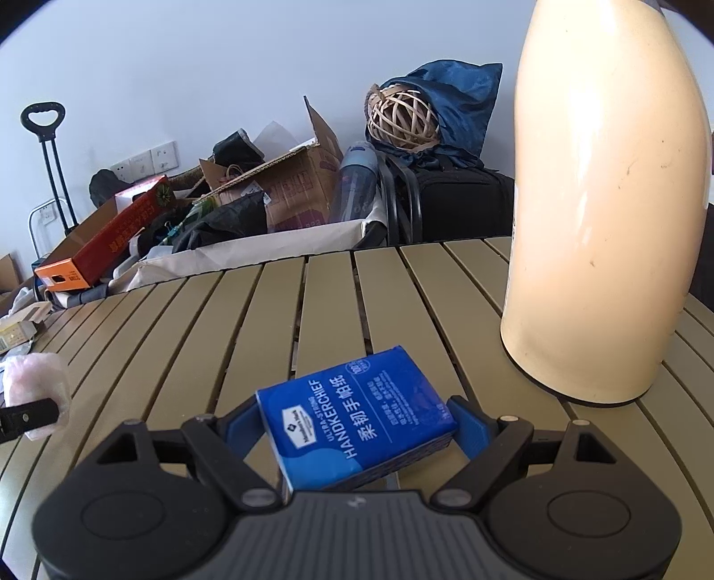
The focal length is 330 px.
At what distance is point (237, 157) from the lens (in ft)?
2.324

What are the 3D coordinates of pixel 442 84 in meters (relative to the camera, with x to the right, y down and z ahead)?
(0.207, -0.592, 0.652)

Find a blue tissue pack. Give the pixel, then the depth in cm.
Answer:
[357, 424], 11.7 cm

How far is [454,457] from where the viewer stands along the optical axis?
16.7 centimetres

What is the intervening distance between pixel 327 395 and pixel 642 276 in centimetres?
16.8

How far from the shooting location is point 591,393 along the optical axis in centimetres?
17.0

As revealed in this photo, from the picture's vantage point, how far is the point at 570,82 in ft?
0.347

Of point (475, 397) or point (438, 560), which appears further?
point (475, 397)

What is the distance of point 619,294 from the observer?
13.6 cm

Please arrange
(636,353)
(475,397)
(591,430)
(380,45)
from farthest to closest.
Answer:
(380,45)
(475,397)
(636,353)
(591,430)

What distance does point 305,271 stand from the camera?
1.344 ft

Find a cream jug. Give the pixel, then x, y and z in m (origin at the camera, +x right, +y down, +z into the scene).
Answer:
[603,223], at (0.121, -0.049, 0.127)

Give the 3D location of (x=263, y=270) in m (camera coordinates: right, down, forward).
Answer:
(-0.124, -0.067, 0.419)

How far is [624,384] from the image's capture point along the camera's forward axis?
15.8cm

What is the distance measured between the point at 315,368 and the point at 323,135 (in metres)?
0.551

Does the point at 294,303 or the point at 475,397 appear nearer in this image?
the point at 475,397

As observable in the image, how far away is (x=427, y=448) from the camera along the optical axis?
0.119 metres

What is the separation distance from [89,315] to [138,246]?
221 millimetres

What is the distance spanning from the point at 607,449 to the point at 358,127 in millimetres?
971
